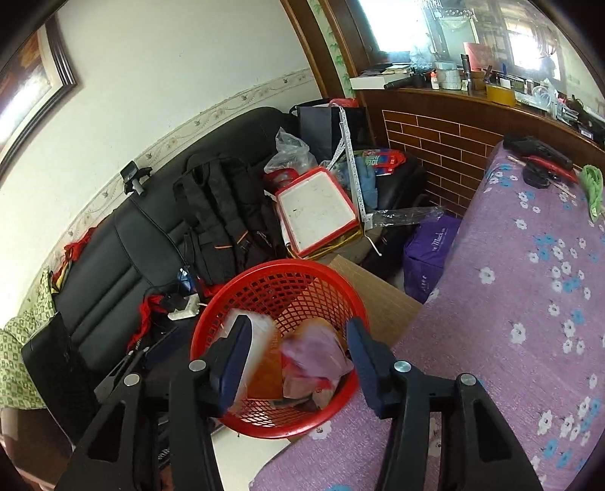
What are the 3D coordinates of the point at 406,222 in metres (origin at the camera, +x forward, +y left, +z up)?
(0.675, -0.343, 0.122)

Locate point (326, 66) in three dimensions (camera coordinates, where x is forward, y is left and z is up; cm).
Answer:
(91.6, -15.4, 104.5)

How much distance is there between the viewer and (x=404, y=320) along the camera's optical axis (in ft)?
1.160

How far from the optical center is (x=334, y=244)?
0.679m

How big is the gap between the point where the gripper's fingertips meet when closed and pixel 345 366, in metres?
0.125

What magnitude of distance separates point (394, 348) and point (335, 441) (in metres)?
0.110

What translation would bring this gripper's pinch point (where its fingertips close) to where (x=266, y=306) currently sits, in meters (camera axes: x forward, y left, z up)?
(0.193, 0.046, -0.029)

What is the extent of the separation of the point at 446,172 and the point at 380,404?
997 mm

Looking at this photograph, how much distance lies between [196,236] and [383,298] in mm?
684

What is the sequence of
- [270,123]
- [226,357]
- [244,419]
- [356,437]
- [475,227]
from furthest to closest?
[270,123] → [475,227] → [244,419] → [356,437] → [226,357]

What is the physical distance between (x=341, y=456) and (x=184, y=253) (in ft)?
2.857

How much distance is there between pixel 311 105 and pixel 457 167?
700 mm

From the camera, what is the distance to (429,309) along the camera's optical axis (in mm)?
218

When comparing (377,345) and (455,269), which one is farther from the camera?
(455,269)

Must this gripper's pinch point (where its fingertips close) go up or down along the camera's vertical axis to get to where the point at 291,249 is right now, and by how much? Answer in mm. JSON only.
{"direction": "up", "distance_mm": 71}

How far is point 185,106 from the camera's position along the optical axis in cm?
87.9

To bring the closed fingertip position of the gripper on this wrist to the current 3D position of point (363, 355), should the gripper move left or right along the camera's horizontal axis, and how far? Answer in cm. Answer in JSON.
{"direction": "right", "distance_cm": 2.5}

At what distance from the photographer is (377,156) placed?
2.856 ft

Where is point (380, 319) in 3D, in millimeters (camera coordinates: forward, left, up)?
(370, -140, -101)

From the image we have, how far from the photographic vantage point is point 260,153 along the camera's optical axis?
953 mm

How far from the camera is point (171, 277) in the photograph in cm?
88.5

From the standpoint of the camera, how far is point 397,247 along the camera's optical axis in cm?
82.3

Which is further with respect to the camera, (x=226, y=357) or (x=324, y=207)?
(x=324, y=207)

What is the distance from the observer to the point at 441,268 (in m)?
0.739

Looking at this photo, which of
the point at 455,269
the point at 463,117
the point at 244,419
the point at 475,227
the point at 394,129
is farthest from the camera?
the point at 394,129

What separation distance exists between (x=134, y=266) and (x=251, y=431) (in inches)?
37.00

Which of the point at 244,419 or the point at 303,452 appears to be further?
the point at 244,419
